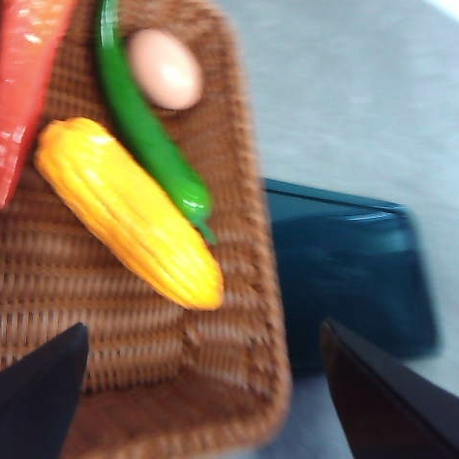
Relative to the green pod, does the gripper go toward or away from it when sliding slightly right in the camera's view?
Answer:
Away from
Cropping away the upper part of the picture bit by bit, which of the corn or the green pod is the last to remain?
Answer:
The corn
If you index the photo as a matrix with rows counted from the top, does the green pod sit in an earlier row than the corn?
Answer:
Yes
